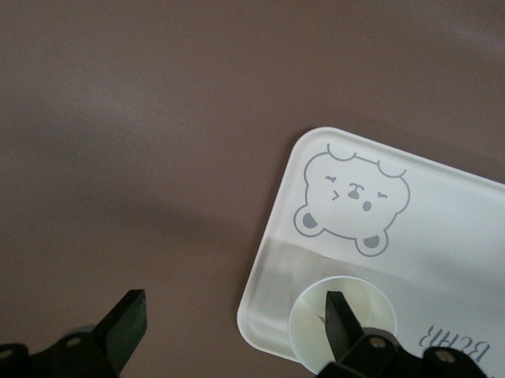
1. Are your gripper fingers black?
Yes, your gripper fingers are black.
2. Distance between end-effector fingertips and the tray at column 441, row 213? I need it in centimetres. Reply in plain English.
From the end effector fingertips to the tray at column 441, row 213 it is 23.0 cm.
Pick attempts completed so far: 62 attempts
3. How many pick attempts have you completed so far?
62 attempts
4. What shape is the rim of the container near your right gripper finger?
Round
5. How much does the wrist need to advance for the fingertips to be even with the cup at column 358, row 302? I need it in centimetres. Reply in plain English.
The along-axis distance from the fingertips to the cup at column 358, row 302 works out to 10.2 cm.
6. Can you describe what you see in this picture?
Your two black gripper fingers are above a brown surface, where a white cup sits on a white tray decorated with a cartoon bear face.
